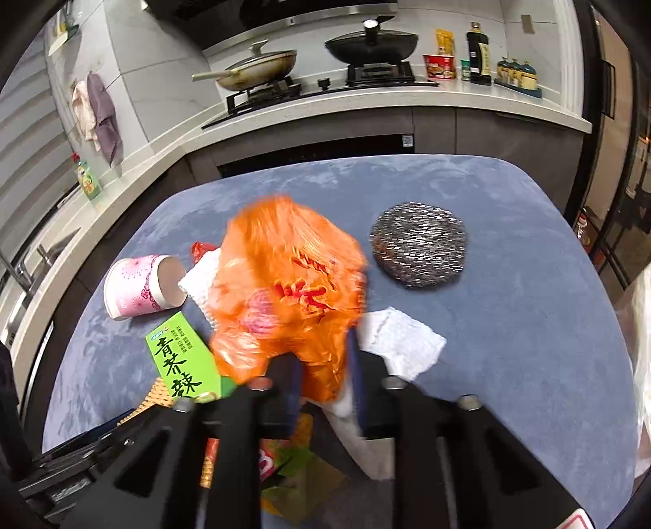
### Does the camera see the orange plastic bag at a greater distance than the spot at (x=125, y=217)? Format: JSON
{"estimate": false}

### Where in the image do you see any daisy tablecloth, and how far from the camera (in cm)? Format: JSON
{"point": null, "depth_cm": null}

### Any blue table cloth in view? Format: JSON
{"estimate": true}

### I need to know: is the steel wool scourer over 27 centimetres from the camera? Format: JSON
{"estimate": false}

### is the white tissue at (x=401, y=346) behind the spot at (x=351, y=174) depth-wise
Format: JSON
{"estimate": false}

